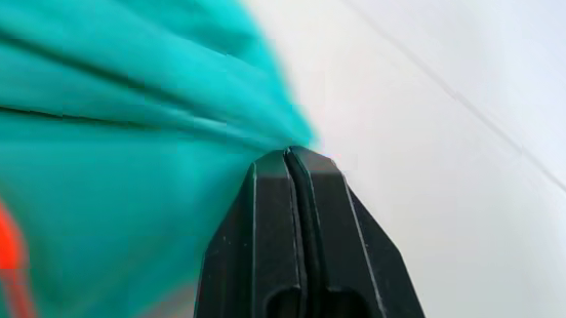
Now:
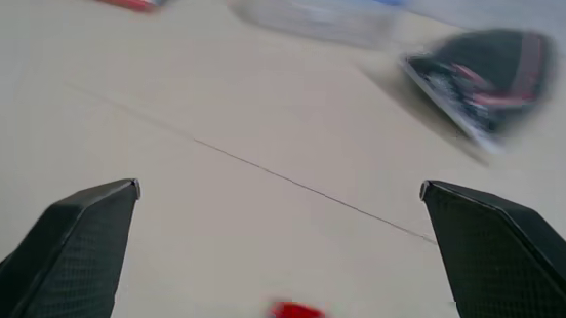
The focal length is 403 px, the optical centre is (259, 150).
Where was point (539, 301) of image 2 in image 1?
on the gripper
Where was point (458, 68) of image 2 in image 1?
out of view
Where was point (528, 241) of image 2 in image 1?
on the gripper
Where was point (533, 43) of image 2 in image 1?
out of view
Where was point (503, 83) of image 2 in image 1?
out of view
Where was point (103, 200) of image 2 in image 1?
on the gripper
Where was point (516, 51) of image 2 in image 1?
out of view
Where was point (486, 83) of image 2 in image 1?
out of view
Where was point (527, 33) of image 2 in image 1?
out of view
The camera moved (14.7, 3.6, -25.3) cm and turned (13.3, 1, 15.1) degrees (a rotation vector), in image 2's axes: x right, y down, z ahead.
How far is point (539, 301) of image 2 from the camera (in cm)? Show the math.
Same point in image 1: it moves with the camera, so can't triangulate
Depth ≈ 6.2 cm
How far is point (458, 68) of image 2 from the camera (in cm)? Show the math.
Same point in image 1: out of view, so can't triangulate
Depth ≈ 41.0 cm
